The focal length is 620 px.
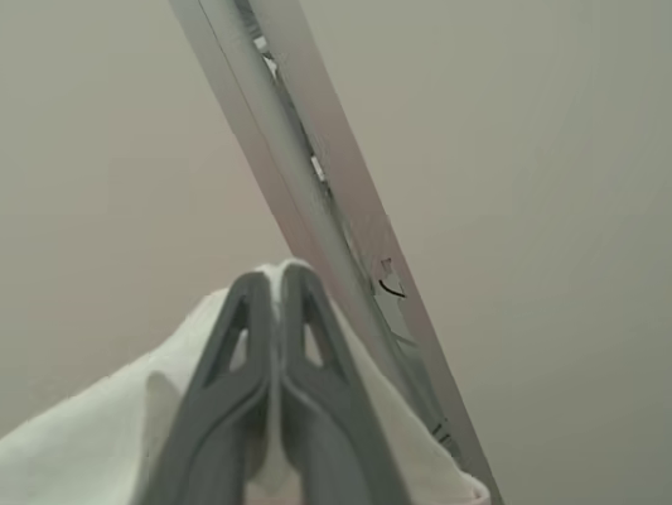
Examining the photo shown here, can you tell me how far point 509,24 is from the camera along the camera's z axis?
338 mm

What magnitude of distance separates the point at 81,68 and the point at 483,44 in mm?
256

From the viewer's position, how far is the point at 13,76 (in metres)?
0.401

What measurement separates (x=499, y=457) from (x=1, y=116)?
431 mm

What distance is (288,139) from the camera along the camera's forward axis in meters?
0.398

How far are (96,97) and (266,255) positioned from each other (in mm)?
158

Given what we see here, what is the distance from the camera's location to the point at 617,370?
16.53 inches

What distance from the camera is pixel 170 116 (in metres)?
0.399

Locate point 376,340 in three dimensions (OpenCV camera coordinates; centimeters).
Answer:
(2.7, 6.0, 44.8)

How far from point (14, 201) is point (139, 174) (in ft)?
0.360

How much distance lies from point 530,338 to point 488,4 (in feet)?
0.696

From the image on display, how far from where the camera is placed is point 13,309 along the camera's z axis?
0.492 meters

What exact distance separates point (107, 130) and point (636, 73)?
32.3 centimetres

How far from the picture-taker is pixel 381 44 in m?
0.357

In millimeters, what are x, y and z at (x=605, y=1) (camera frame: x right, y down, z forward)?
(139, -130, 324)

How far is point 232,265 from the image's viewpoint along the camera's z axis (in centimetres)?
43.8

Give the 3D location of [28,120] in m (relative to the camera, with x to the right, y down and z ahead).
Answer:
(-0.217, -0.092, 0.414)

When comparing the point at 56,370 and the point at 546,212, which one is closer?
the point at 546,212

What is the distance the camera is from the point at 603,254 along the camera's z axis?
0.387m

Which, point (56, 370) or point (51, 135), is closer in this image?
point (51, 135)

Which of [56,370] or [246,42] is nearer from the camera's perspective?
[246,42]
